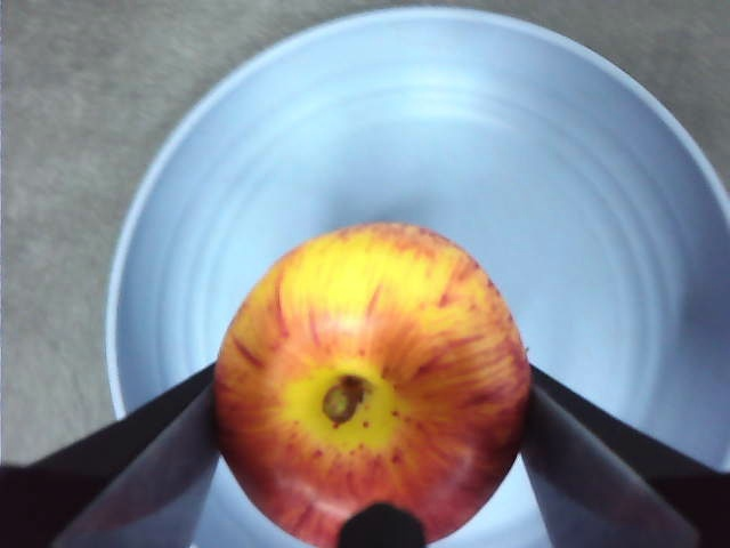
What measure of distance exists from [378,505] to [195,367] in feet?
0.432

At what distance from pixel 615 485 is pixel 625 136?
123 mm

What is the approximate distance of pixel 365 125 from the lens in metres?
0.184

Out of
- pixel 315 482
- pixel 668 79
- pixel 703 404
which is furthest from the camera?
pixel 668 79

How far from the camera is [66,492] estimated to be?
2.65 inches

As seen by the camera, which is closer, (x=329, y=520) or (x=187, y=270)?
(x=329, y=520)

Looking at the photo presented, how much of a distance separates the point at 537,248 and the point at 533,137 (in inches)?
1.57

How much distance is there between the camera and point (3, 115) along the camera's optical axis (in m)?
0.199

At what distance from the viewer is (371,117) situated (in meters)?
0.182

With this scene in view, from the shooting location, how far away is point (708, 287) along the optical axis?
164 mm

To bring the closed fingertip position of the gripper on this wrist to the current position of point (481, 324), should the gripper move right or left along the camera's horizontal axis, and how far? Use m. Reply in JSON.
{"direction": "right", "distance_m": 0.021}

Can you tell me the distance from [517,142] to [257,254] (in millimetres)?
102

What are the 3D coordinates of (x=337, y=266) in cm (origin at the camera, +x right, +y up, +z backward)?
(-0.7, 0.1, -10.1)

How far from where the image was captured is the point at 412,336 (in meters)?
0.096

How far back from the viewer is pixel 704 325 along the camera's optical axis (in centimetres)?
16.4

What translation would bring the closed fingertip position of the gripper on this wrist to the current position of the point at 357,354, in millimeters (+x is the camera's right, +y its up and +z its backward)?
(-3, 10, 37)

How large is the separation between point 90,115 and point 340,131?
0.320 feet

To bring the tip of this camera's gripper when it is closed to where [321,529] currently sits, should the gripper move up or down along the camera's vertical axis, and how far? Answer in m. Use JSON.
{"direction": "down", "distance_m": 0.024}

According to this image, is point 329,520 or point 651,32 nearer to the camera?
point 329,520

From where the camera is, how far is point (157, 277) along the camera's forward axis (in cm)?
17.7

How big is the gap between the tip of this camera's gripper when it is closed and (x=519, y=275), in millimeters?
73

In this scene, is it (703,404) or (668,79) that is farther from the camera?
(668,79)

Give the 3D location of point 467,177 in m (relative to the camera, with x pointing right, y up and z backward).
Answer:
(0.033, 0.034, -0.184)

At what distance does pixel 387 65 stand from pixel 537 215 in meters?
0.073

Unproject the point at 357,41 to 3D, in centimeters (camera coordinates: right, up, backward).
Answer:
(-0.5, 7.5, -16.8)

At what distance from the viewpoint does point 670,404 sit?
17.0 centimetres

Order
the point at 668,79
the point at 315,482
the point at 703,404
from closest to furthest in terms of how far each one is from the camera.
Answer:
the point at 315,482, the point at 703,404, the point at 668,79
